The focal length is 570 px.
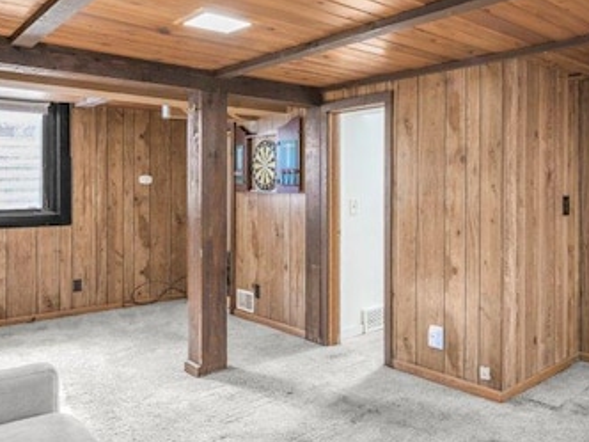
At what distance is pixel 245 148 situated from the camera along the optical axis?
5.84 m

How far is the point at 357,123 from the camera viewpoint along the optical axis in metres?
4.98

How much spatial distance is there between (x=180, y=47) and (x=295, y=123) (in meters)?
1.74

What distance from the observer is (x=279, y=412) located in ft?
11.4

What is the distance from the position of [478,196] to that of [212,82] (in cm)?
207

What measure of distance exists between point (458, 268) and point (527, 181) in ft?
2.45

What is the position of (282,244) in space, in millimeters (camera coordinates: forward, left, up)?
(5365, 80, -209)

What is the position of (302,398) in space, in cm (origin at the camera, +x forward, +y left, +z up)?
(366, -7, -111)

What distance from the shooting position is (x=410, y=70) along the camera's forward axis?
388 cm

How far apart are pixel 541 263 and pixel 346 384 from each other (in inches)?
61.7

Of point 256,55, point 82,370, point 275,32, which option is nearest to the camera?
point 275,32

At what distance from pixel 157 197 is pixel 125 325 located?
1628 mm

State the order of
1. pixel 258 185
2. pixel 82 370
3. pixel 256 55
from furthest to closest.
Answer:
pixel 258 185 > pixel 82 370 > pixel 256 55

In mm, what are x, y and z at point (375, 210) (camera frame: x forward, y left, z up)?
(5154, -756, 100)

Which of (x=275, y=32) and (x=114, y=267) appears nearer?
(x=275, y=32)

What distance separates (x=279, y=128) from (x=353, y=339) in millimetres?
2027

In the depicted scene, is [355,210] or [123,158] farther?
[123,158]

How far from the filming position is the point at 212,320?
4.27 m

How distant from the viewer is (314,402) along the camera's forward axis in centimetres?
359

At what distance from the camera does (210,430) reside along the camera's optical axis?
329 centimetres

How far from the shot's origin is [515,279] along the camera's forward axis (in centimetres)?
346

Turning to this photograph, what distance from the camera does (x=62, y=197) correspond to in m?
6.24

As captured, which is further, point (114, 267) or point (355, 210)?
point (114, 267)
